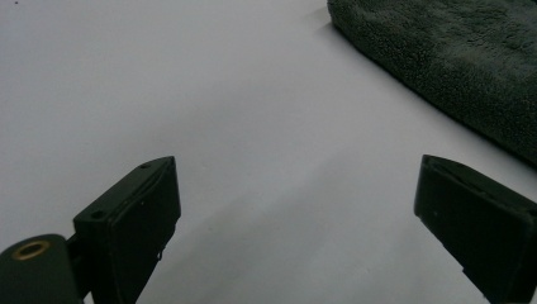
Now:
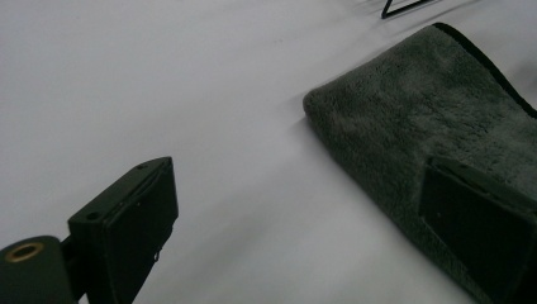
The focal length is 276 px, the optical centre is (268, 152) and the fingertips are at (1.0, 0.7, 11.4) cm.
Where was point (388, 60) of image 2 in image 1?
out of view
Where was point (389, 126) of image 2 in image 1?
[408, 13]
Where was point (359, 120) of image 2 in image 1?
[380, 13]
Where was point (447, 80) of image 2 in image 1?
out of view
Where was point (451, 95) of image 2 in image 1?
out of view
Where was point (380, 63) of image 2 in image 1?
out of view
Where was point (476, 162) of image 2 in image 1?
[491, 41]
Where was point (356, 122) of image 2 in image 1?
[377, 14]
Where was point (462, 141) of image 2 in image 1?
[477, 25]
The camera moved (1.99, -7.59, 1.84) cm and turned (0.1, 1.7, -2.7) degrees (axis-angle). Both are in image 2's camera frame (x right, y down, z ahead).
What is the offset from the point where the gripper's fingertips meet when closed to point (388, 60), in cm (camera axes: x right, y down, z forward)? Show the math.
In image 1: out of view, so can't triangulate
Depth ≈ 20.6 cm
Right of the camera = (x − centre x) × depth ÷ focal length = (388 − 268) × 20.6 ÷ 276 = 9.0 cm
Down from the camera = (y − centre y) × depth ÷ focal length = (60 − 152) × 20.6 ÷ 276 = -6.9 cm
From the fingertips = (right, down, depth) − fingertips = (9.0, -6.9, 20.6) − (1.0, 0.7, 11.4) = (8.0, -7.6, 9.2) cm
Is that point where the fingertips would close? no
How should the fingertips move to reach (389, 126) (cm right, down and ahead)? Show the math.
In image 1: (408, 13)
Lens distortion: small
Corrected for the turn = (408, 13) rotated by (-0.1, -1.7, 2.7) degrees = (404, 22)
Parallax in y = 22 − 126 = -104 px
Pixels from centre = 22 − 152 = -130 px
Depth = (focal length × move down − pixels from centre × move ahead) ÷ parallax = (276 × (-7.59) − (-130) × 1.84) ÷ (-104) = (-2094.84 − (-239.2)) ÷ (-104) = -1855.64 ÷ (-104) = 17.8 cm
Right of the camera = (x − centre x) × depth ÷ focal length = (389 − 268) × 17.8 ÷ 276 = 7.8 cm
Down from the camera = (y − centre y) × depth ÷ focal length = (126 − 152) × 17.8 ÷ 276 = -1.7 cm
From the fingertips = (right, down, depth) − fingertips = (7.8, -1.7, 17.8) − (1.0, 0.7, 11.4) = (6.8, -2.4, 6.4) cm
Is that point where the fingertips would close? no
